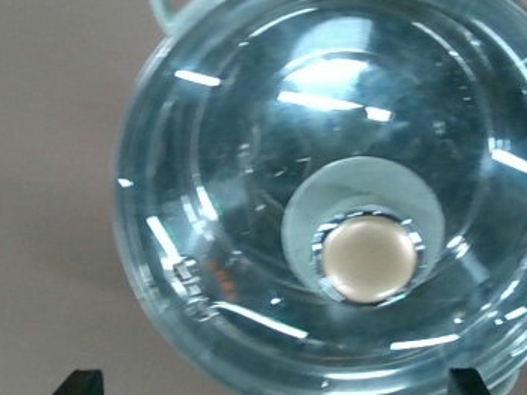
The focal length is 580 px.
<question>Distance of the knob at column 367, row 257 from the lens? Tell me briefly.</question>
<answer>Roughly 23.3 cm from the viewpoint.</answer>
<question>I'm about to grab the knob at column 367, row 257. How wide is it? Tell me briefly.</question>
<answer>About 3.7 cm.</answer>
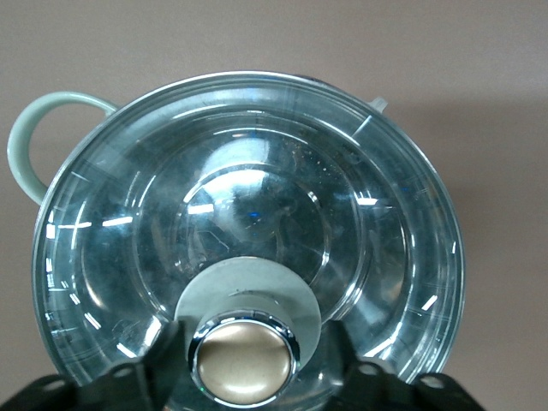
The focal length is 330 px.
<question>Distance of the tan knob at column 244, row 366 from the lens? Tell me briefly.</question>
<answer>Roughly 13.5 cm from the viewpoint.</answer>
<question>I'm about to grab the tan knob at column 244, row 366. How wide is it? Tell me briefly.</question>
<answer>About 3.7 cm.</answer>
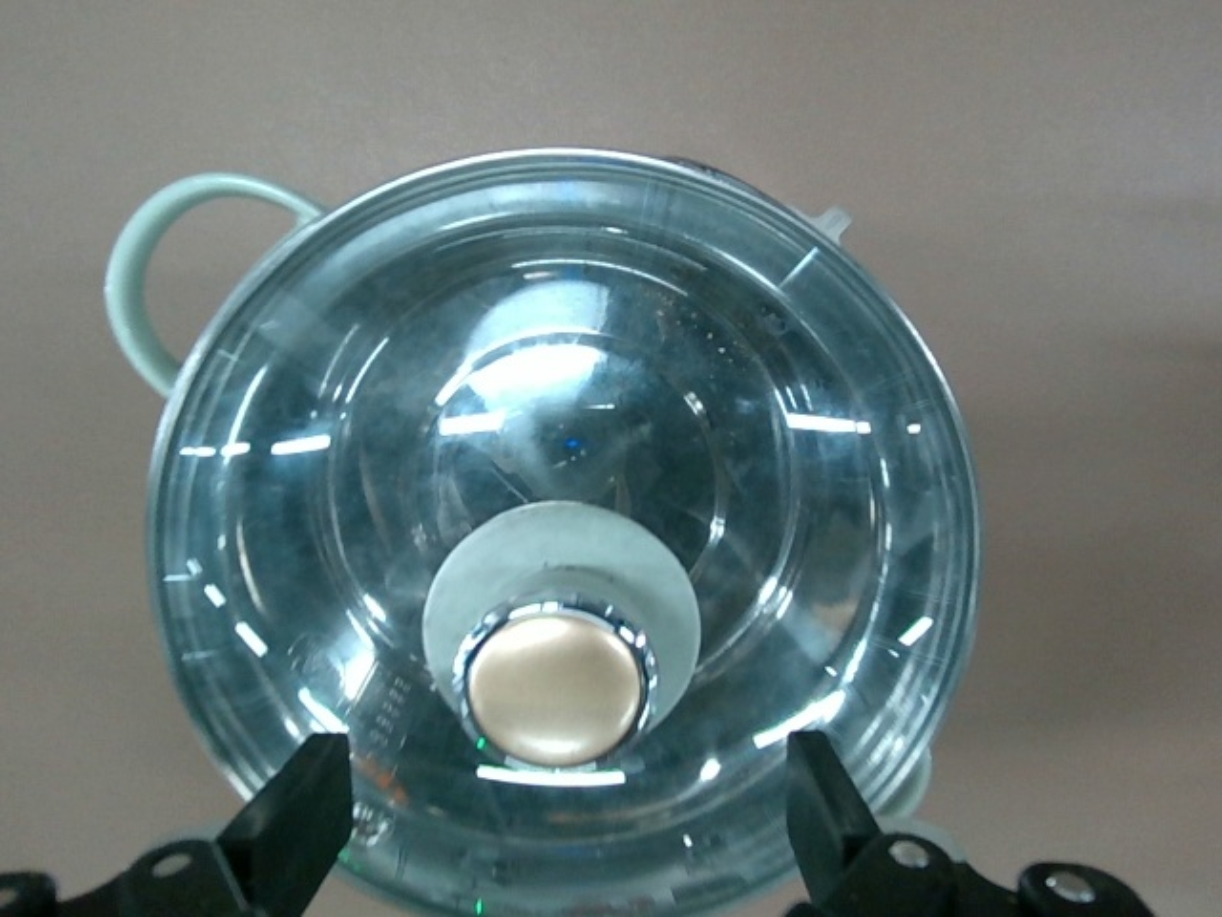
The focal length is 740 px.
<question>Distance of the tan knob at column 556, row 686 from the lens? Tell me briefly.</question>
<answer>Roughly 16.4 cm from the viewpoint.</answer>
